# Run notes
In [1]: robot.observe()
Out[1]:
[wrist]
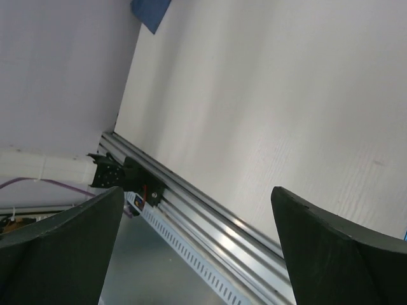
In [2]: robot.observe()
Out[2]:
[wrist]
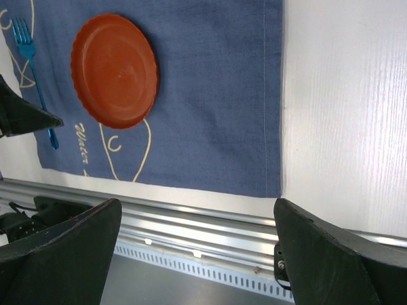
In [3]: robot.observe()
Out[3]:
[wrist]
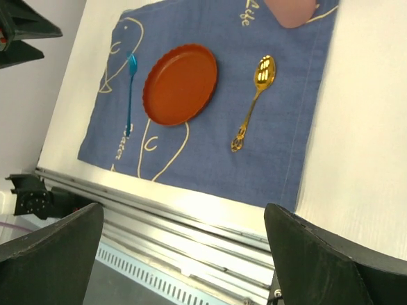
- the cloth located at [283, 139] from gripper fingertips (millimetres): 312
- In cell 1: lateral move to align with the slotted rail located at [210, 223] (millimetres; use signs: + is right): +18
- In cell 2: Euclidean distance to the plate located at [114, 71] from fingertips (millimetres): 366
